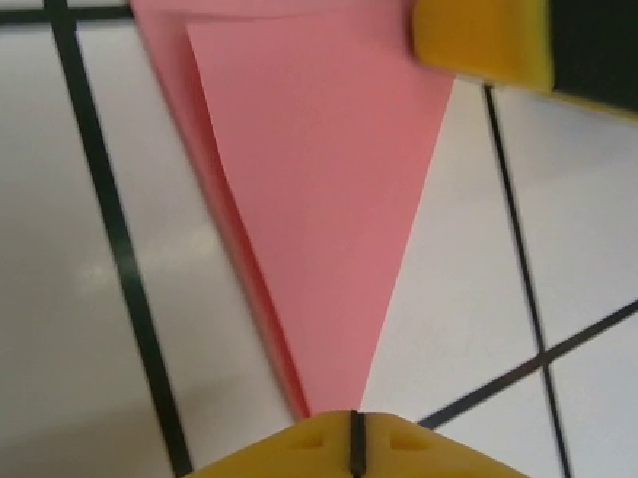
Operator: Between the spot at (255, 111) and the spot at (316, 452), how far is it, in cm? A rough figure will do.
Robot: About 7 cm
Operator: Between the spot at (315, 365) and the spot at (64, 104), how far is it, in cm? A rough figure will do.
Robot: About 7 cm
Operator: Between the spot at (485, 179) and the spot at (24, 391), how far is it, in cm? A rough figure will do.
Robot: About 11 cm
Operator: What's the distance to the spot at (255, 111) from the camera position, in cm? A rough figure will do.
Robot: About 12 cm
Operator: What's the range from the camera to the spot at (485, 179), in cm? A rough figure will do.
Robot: About 15 cm
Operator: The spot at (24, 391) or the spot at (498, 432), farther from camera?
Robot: The spot at (498, 432)
